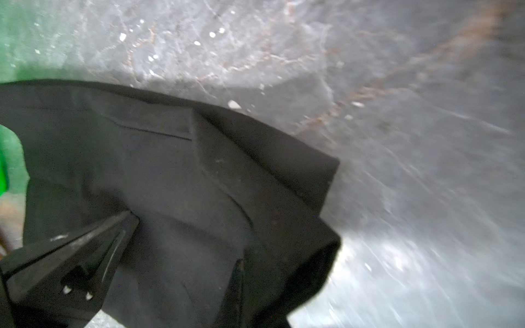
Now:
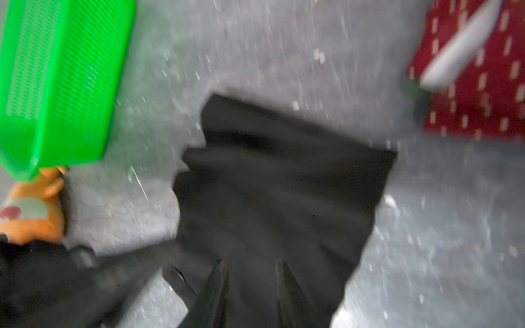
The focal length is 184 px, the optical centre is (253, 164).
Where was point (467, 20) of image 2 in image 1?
out of view
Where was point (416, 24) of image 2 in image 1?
out of view
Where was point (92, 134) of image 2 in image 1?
out of view
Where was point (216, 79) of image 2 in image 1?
[50, 45]
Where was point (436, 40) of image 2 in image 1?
out of view
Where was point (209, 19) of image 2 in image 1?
out of view
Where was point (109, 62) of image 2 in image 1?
out of view
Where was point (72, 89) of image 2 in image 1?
out of view
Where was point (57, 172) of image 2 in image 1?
out of view
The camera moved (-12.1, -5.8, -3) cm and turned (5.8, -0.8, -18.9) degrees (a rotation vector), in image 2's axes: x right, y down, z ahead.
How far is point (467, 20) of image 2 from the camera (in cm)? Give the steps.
In image 1: out of view, so can't triangulate
Estimated depth ≈ 11.4 cm
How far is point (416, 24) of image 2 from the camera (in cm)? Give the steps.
In image 1: out of view, so can't triangulate
Estimated depth ≈ 16.0 cm
